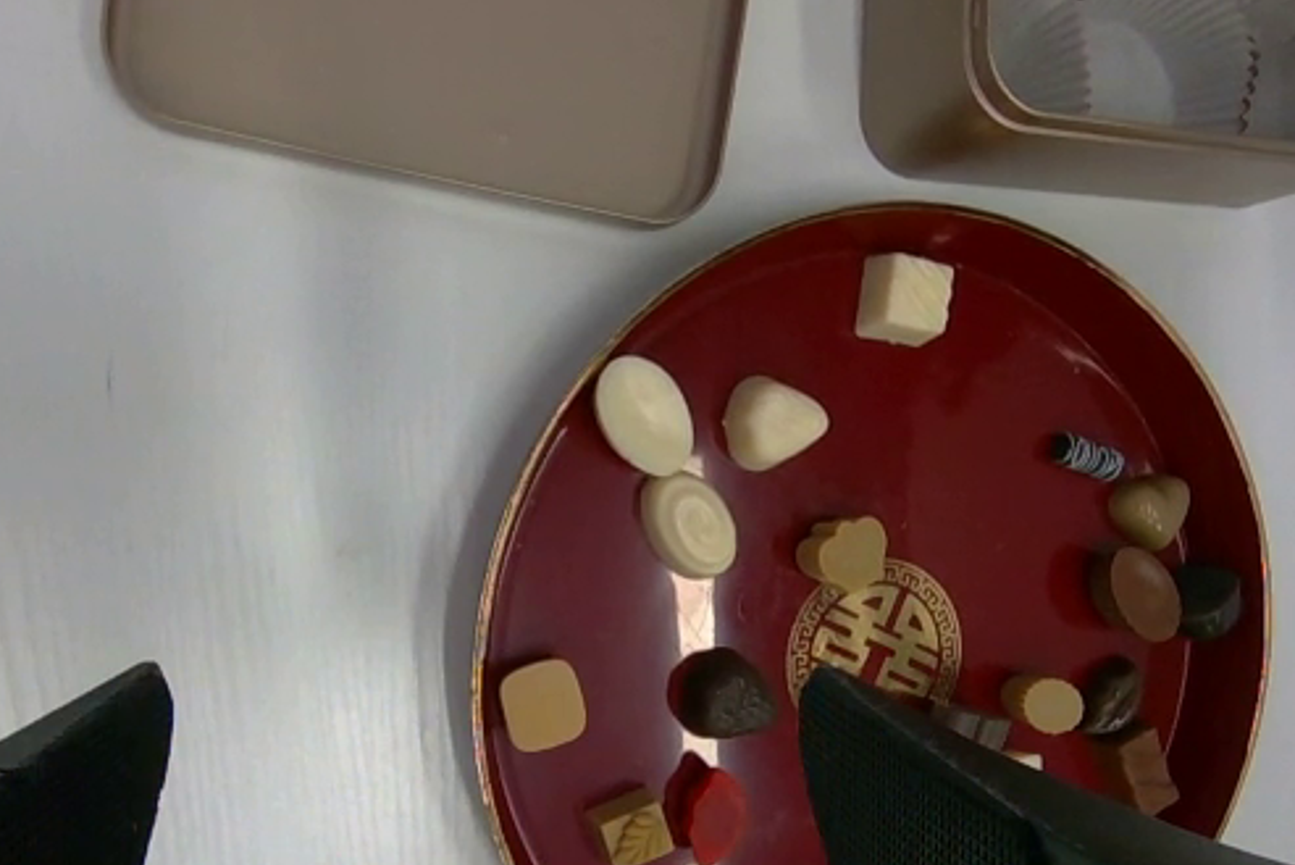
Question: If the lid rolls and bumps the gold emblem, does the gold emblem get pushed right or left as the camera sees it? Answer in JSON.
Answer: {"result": "right"}

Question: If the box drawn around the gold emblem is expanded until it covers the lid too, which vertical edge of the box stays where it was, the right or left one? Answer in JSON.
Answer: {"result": "right"}

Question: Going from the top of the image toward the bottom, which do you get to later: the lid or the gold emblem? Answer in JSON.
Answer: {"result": "the gold emblem"}

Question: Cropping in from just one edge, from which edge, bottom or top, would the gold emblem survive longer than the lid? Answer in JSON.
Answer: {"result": "top"}

